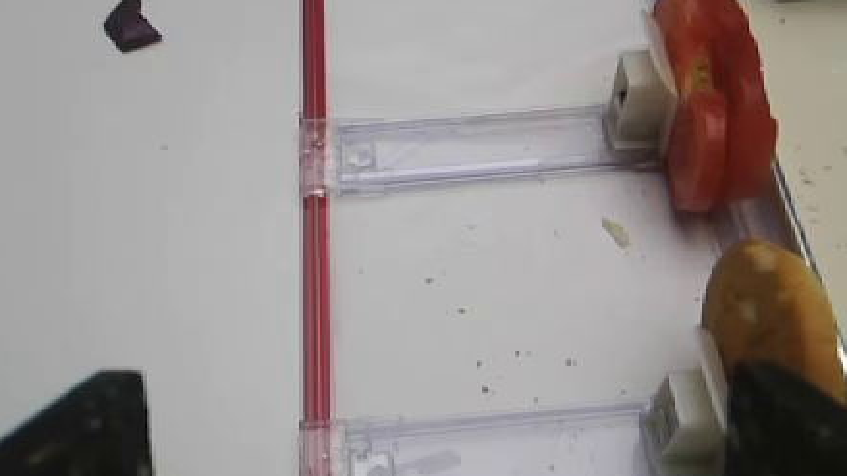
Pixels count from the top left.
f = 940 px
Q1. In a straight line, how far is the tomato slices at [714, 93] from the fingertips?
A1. Around 10.3 inches.

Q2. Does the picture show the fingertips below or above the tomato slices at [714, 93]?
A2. Below.

